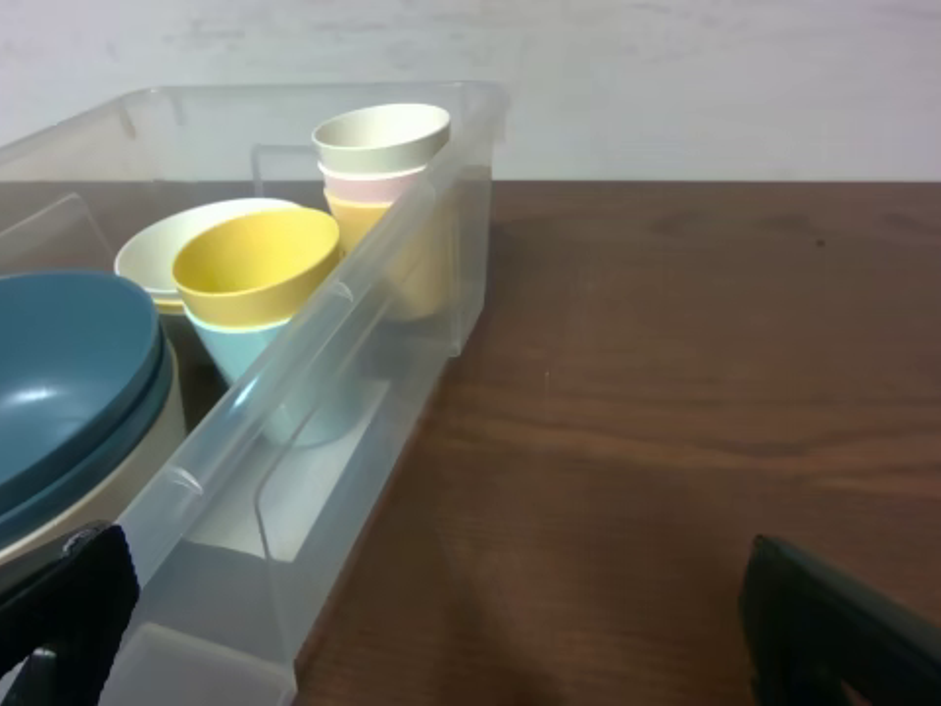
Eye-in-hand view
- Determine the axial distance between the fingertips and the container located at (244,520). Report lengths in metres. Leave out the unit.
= 0.061
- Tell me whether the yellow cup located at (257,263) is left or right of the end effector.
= left
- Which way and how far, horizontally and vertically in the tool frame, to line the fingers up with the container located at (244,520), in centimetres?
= 4.8 to the left, 3.9 down
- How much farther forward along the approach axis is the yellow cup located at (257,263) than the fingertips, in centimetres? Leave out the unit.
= 21.8
